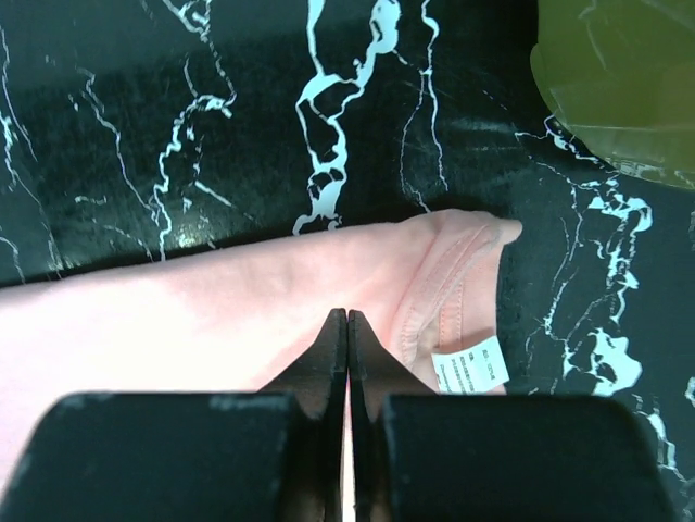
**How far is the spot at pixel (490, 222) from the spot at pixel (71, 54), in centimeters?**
roughly 17.5 cm

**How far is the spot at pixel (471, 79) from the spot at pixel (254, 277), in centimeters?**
roughly 12.1 cm

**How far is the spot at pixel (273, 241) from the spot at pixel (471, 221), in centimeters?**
roughly 8.0 cm

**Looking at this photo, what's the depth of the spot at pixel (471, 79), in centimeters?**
I'd estimate 17.1 cm.

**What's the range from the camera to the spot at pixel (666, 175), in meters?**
Close to 0.129 m.

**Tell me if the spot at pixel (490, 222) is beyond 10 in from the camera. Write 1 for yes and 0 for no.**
0

